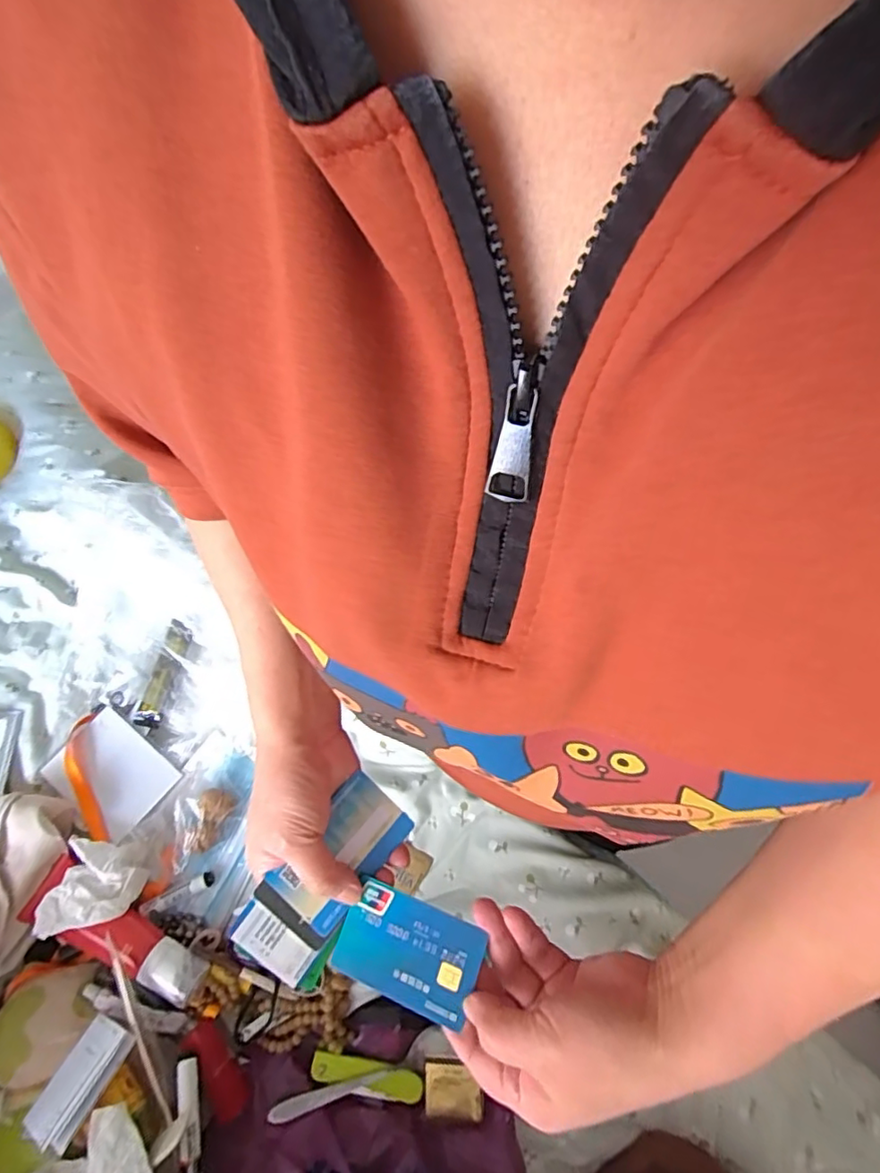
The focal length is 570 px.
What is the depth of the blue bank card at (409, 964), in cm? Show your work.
Edge pixels: (342, 922), (476, 984)
Physical span ≈ 8.9 cm
Apparent span = √((476 - 342)² + (984 - 922)²) = 148 px
Depth = focal length · physical span / apparent span = 570 · 8.9 / 148 = 34.3 cm
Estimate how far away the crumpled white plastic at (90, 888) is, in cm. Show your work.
Edge pixels: (32, 933), (149, 871)
Physical span ≈ 12.7 cm
Apparent span = √((149 - 32)² + (933 - 871)²) = 132 px
Depth = focal length · physical span / apparent span = 570 · 12.7 / 132 = 54.8 cm
